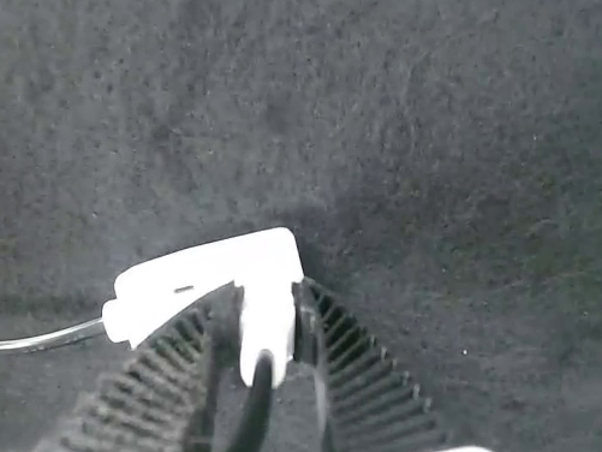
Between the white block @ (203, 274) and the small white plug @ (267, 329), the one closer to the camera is the small white plug.
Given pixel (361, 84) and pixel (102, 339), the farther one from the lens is pixel (102, 339).
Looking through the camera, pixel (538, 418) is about 15.8 cm away.
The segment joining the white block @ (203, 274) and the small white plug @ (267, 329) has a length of 2.9 cm.
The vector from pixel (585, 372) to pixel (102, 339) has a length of 14.2 cm.
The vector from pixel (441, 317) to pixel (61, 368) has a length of 11.8 cm.
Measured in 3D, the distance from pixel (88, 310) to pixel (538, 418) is 13.7 cm.
